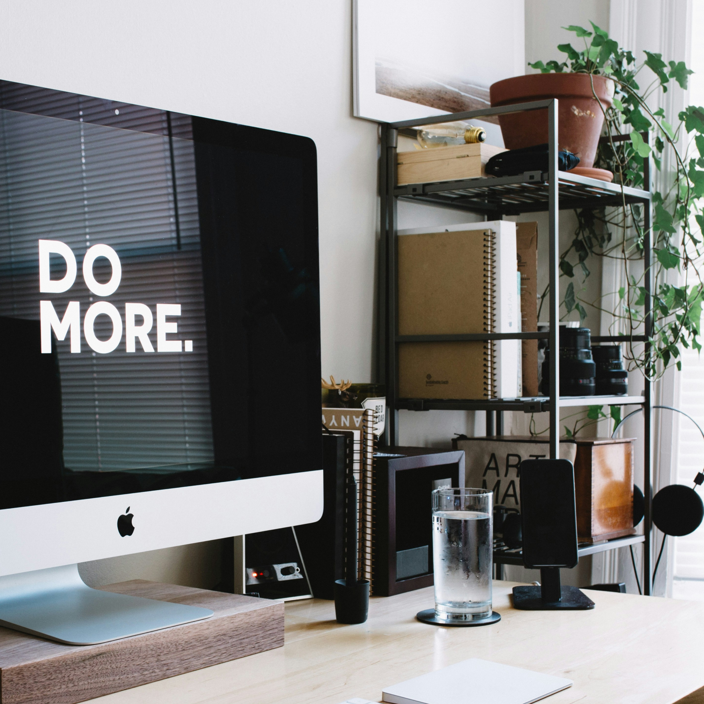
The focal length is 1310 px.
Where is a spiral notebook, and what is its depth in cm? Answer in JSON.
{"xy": [458, 306], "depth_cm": 200.3}
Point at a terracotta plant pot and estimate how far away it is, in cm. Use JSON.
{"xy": [569, 111], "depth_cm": 203.0}
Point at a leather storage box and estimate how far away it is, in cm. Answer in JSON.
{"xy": [604, 488], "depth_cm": 207.3}
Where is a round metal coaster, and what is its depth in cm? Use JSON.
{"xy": [441, 622], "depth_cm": 156.3}
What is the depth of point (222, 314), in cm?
150.0
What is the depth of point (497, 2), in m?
2.292
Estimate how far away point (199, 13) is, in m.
1.760
